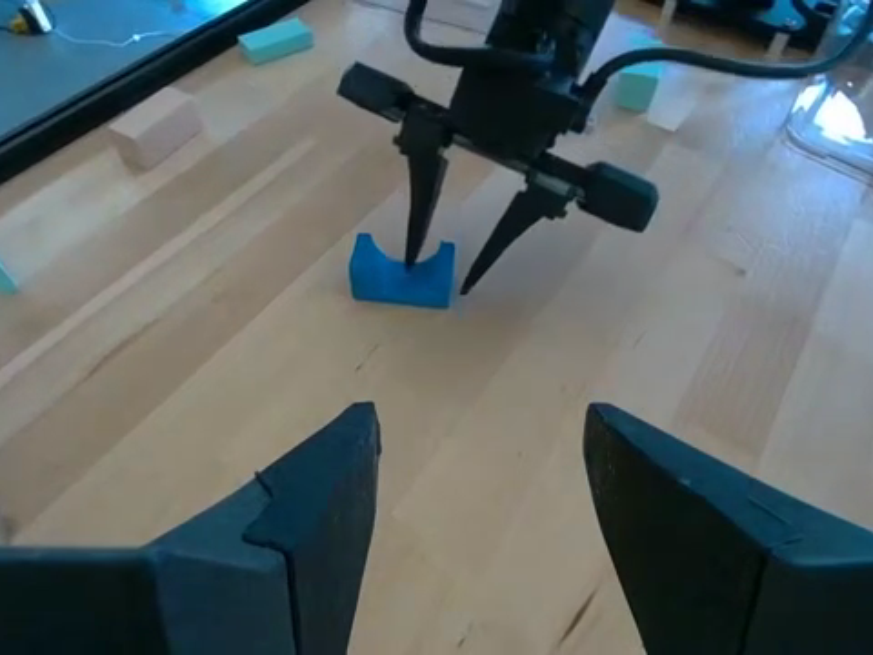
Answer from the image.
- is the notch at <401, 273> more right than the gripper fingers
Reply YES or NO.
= NO
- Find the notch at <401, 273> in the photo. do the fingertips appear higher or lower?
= lower
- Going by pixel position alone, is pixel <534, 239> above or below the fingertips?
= above
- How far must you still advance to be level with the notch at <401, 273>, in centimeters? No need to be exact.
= 26
